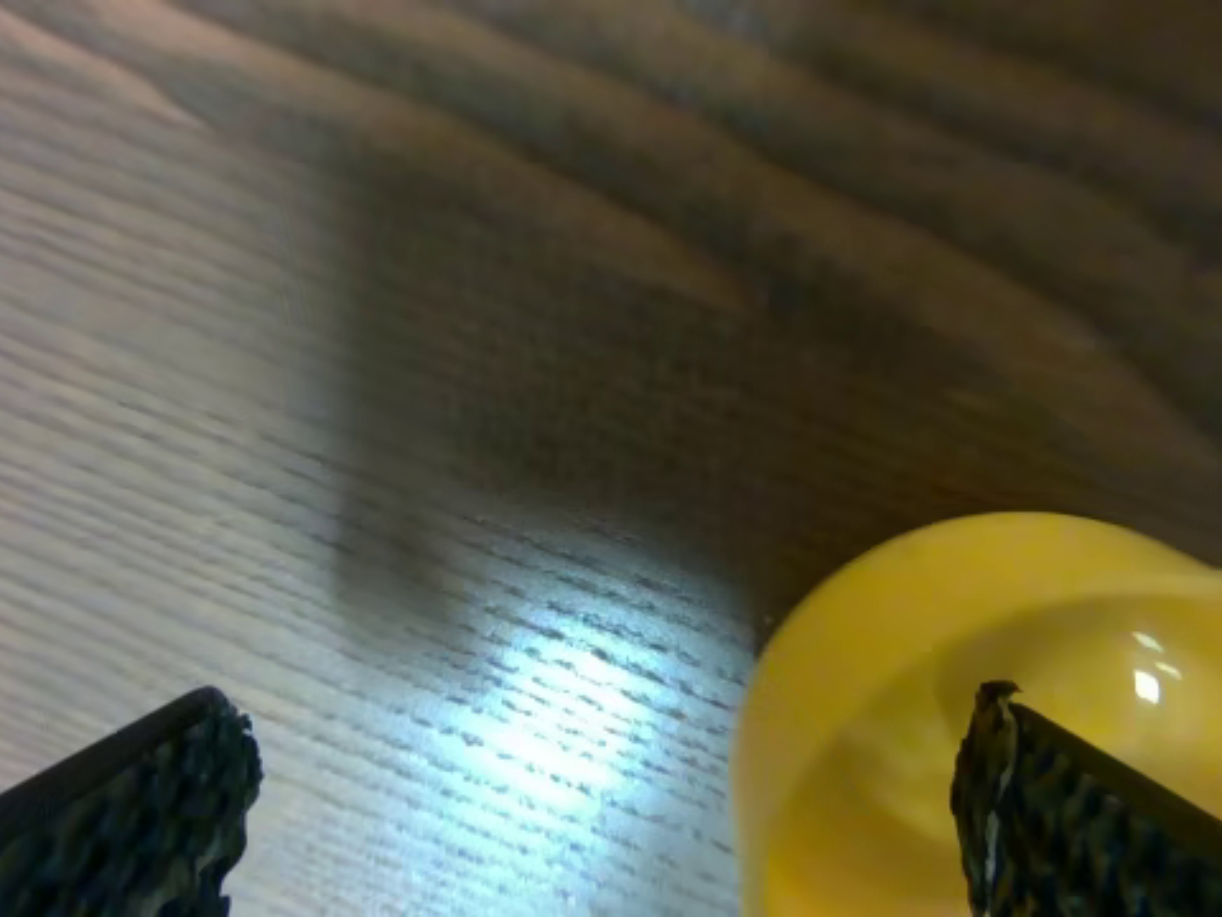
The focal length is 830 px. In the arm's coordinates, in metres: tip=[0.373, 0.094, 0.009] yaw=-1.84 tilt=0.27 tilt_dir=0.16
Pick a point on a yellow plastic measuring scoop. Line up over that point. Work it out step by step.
Yellow plastic measuring scoop: at (1169, 653)
Spot straight below the gripper: (621, 675)
Gap right in the image ≈ 0.069 m
Gap up in the image ≈ 0.009 m
Image right, in the arm's axes = (cos(yaw), sin(yaw)) = (cos(-1.84), sin(-1.84)) = (-0.266, -0.964)
Image up, in the arm's axes = (-sin(yaw), cos(yaw)) = (0.964, -0.266)
Move = gap right * image right + gap up * image up = 0.069 * (-0.266, -0.964) + 0.009 * (0.964, -0.266) = (-0.010, -0.069) m
Goal = tip + move = (0.373, 0.094) + (-0.010, -0.069) = (0.363, 0.025) m
Distance to move = sqrt((-0.010)^2 + (-0.069)^2) = 0.070 m
Lined up already (within 0.02 m)? 0.070 >= 0.02, so no
